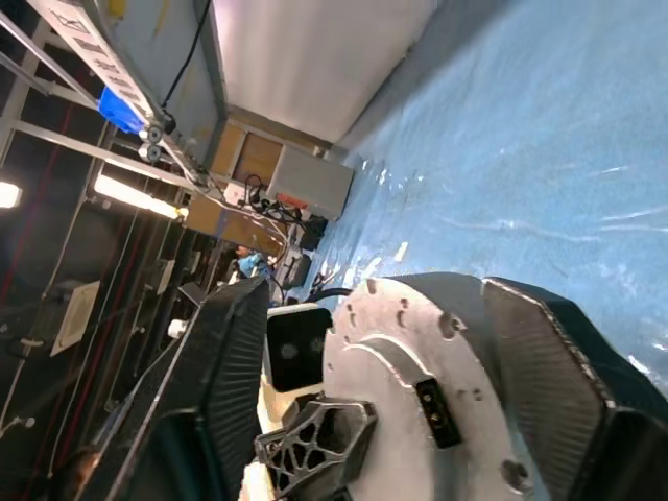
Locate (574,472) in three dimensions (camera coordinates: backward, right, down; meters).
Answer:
(-0.067, 0.040, 0.036)

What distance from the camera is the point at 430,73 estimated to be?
58.5cm

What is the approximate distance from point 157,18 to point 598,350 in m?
0.671

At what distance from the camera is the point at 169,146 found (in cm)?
80.8

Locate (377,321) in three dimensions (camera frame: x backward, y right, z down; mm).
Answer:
(-115, 13, 19)

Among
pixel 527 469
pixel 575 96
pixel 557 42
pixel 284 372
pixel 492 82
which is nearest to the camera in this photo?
pixel 527 469

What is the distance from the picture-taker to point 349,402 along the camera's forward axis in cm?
11.0

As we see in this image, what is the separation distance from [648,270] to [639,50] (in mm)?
131

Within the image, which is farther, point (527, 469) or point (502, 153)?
point (502, 153)

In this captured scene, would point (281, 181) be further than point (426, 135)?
Yes

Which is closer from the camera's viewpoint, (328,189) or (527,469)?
(527,469)

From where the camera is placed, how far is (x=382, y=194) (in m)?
0.618

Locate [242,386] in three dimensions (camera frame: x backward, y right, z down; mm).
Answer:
(-76, -16, 25)

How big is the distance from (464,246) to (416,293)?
0.245 metres

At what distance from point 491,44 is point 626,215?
0.989 ft

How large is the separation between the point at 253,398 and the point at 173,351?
0.074ft

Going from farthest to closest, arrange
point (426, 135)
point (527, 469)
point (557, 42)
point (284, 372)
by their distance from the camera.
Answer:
point (426, 135) → point (557, 42) → point (284, 372) → point (527, 469)

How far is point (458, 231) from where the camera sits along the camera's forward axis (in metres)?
0.350

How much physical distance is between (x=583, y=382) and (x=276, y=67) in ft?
3.273

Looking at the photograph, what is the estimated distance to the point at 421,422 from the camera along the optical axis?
91mm

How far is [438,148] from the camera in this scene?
0.465 metres

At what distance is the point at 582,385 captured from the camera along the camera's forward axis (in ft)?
0.211

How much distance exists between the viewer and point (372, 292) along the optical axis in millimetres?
116
